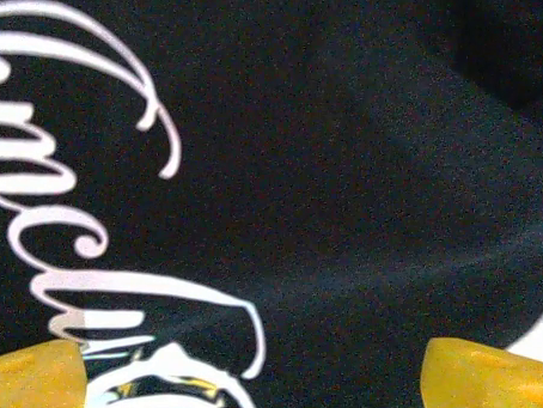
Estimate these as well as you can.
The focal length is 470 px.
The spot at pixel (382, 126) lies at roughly 0.17 m from the camera.
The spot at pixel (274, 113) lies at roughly 0.15 m from the camera.
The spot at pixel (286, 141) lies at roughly 0.15 m from the camera.
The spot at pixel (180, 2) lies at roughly 0.14 m from the camera.
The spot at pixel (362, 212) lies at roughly 0.16 m from the camera.
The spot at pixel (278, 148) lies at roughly 0.15 m from the camera.
